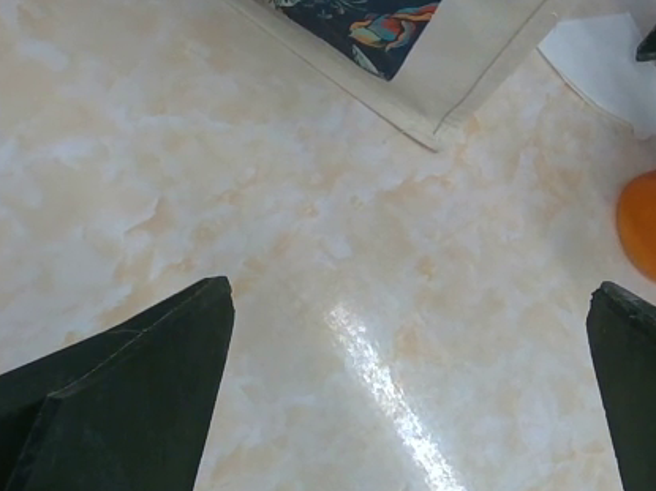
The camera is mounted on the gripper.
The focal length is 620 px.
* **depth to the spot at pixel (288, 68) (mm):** 383
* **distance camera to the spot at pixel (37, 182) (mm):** 323
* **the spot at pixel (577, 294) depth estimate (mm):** 399
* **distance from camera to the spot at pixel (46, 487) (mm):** 82
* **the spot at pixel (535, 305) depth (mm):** 387
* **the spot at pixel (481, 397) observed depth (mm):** 359
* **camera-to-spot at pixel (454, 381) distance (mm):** 357
